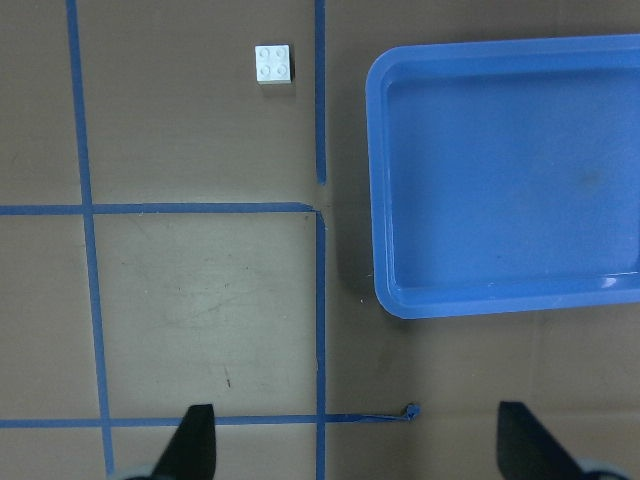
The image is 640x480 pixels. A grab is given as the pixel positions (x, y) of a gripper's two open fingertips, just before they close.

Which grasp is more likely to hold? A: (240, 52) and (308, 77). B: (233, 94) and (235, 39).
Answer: A

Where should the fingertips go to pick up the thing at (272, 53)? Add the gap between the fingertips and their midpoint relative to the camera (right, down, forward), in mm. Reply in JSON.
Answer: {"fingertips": [[246, 67], [300, 66]], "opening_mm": 53, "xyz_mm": [-48, -172, 455]}

